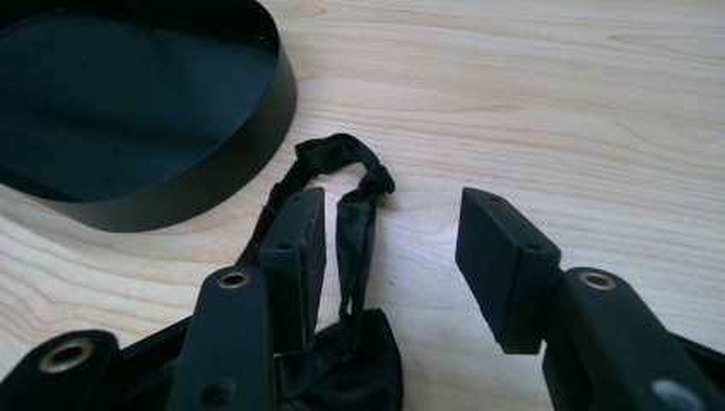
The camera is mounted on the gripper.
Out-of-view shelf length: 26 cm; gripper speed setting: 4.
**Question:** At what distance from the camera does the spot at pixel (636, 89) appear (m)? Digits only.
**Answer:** 0.182

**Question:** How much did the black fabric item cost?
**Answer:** Can't tell from the photo.

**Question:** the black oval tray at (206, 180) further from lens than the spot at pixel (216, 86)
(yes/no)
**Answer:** No

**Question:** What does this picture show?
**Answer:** A black two-jawed gripper is held over a light wooden surface, near a piece of black fabric with a loop and a dark, round-sided container.

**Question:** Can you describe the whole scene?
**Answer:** Two black gripper jaws reach in from the bottom of the view above a pale wood-grain surface. A shiny black fabric item with a looped band lies by the left jaw, and a shallow dark container with a curved side sits at the upper left. The right side of the surface is mostly bare apart from the gripper.

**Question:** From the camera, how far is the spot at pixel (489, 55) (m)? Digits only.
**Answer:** 0.209

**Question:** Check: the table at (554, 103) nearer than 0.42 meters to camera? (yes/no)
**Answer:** Yes

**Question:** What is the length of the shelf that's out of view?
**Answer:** The shelf is 26 cm long.

